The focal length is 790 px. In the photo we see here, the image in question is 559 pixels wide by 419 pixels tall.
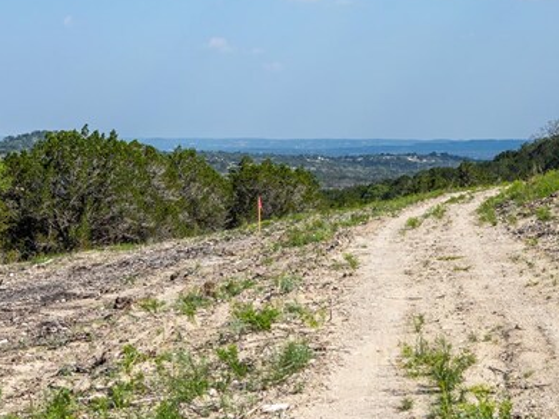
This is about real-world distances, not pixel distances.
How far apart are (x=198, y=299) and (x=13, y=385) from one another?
4498 millimetres

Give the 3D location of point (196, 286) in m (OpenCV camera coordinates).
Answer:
(-1.68, 1.57, 16.32)

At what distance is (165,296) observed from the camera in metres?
15.7

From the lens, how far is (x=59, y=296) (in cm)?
1742

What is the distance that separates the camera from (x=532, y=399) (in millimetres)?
7596

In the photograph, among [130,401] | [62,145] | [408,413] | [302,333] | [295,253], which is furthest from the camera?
[62,145]

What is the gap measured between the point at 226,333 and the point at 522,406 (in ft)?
17.7

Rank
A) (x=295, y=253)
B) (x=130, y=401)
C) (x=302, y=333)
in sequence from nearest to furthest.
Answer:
(x=130, y=401)
(x=302, y=333)
(x=295, y=253)

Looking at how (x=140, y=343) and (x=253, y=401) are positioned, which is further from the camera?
(x=140, y=343)

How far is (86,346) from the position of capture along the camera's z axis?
482 inches

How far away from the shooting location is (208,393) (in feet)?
29.8

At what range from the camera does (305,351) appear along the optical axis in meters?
9.67

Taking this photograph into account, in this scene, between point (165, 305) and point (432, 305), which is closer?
point (432, 305)

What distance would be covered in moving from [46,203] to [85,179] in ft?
7.60

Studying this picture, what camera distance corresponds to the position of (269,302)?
44.4 ft

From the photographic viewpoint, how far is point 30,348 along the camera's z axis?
1250cm

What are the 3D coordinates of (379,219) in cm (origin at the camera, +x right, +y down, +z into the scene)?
(343, 34, 2685)

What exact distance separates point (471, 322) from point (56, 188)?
31.4 metres

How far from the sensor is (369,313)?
1204 centimetres

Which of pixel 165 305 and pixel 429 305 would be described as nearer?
pixel 429 305

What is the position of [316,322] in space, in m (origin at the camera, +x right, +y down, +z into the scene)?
(0.55, 1.67, 11.66)

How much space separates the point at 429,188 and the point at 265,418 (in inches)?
2336

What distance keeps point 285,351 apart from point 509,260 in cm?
714
